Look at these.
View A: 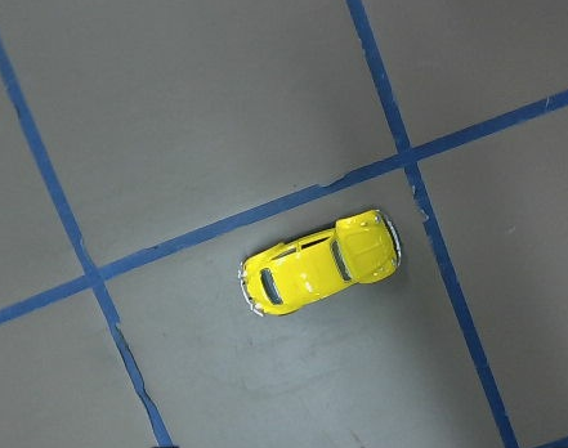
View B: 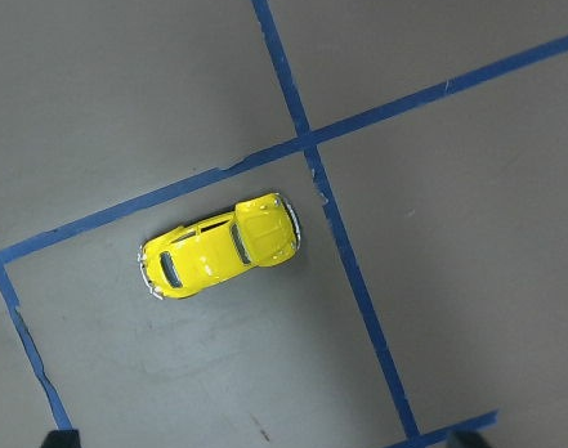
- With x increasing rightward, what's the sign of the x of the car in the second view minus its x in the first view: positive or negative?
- negative
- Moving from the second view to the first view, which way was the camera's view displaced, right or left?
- left
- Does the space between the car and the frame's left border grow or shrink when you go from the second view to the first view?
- grow
